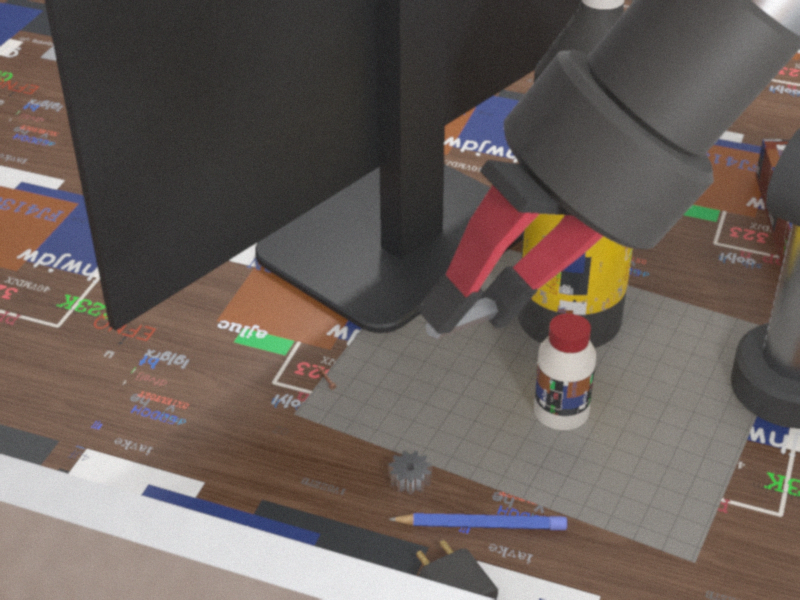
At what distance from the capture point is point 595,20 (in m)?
0.925

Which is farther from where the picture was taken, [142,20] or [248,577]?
[142,20]

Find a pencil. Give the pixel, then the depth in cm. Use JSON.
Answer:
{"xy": [484, 521], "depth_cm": 94.4}

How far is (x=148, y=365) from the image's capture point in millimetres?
1079

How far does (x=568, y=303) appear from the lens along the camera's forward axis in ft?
3.466

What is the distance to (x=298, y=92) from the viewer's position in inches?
39.46

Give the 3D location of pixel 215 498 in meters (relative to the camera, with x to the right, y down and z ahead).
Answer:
(-0.135, 0.145, 0.972)

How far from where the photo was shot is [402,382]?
1062 mm

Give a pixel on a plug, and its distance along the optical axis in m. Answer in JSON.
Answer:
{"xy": [458, 572], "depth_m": 0.898}

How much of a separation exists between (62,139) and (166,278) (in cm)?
40.8

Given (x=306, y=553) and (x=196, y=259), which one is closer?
(x=306, y=553)

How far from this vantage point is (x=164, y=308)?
113.3 cm

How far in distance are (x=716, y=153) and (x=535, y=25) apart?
0.773 ft

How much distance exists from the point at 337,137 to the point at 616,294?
0.840 ft

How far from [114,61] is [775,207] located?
18.15 inches

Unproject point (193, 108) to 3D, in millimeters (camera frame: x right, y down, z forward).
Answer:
(-144, -133, 926)

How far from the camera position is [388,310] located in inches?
43.84

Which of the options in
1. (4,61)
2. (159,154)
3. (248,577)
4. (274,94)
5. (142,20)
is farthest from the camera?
(4,61)

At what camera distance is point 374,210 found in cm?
121.9
